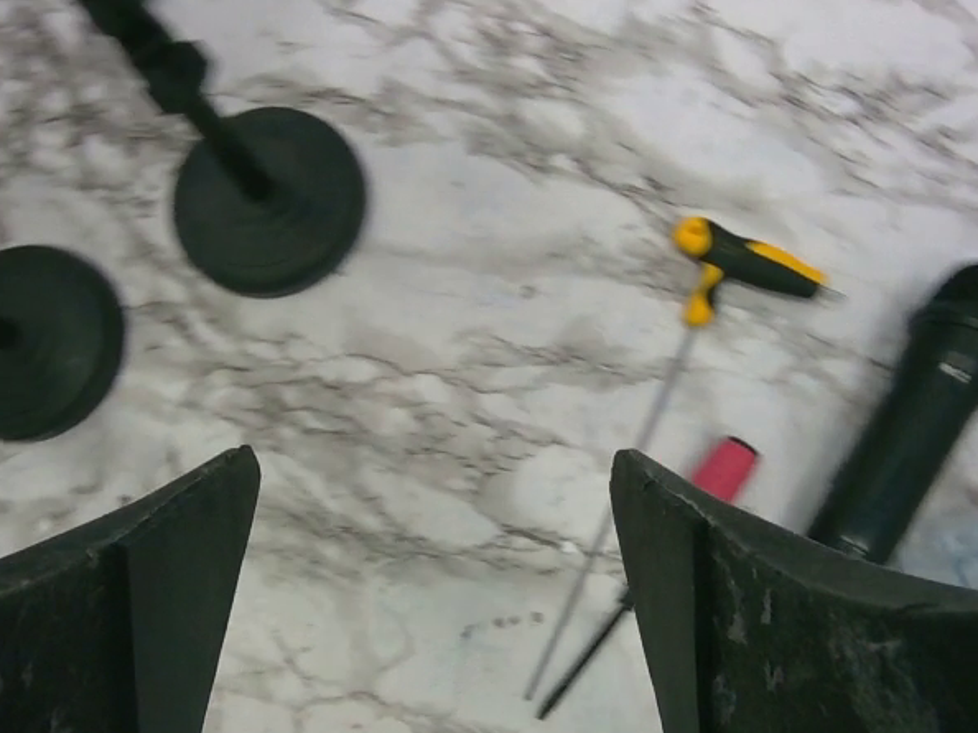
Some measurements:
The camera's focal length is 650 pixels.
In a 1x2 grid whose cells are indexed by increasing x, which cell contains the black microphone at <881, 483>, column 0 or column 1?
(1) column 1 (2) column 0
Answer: (1)
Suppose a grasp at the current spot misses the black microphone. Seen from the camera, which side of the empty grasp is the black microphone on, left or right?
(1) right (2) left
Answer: (1)
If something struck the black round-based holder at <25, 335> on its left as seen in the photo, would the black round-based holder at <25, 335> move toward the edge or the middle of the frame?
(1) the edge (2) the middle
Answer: (2)
